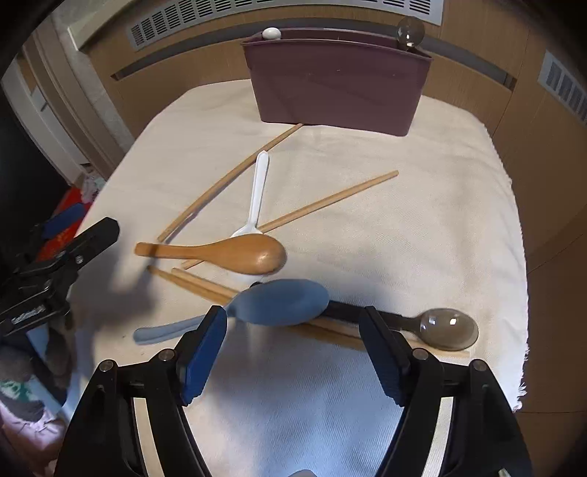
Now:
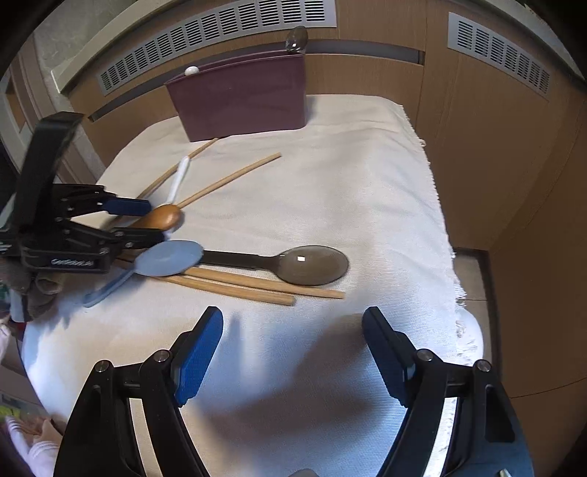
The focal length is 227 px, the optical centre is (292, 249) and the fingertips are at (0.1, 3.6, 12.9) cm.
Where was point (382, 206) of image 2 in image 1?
[498, 267]
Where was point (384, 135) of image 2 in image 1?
[490, 175]
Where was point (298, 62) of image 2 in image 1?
[423, 64]
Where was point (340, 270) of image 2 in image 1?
[473, 337]
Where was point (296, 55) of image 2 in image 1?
[423, 57]
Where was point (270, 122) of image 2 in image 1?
[372, 121]
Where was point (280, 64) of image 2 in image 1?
[400, 60]
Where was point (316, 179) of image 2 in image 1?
[439, 219]
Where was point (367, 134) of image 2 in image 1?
[475, 169]
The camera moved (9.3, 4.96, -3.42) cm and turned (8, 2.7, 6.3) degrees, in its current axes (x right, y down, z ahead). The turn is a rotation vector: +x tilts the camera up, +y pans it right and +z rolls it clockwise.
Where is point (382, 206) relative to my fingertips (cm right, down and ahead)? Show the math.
In image 1: (498, 267)
Lens distortion: too large to triangulate
Depth ≈ 16.8 cm
Right of the camera ≈ 7.2 cm
Down from the camera ≈ -3.4 cm
Offset = (right, down, depth) - fingertips = (7.2, -3.4, 16.8) - (0.1, 3.6, 12.9) = (7.1, -7.0, 3.9) cm
If I closed now, would that point be between the fingertips? no
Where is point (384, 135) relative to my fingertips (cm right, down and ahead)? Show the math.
In image 1: (490, 175)
Lens distortion: too large to triangulate
Depth ≈ 22.5 cm
Right of the camera ≈ 10.8 cm
Down from the camera ≈ -13.3 cm
Offset = (right, down, depth) - fingertips = (10.8, -13.3, 22.5) - (0.1, 3.6, 12.9) = (10.7, -16.9, 9.6) cm
If I closed now, would that point be between the fingertips? no
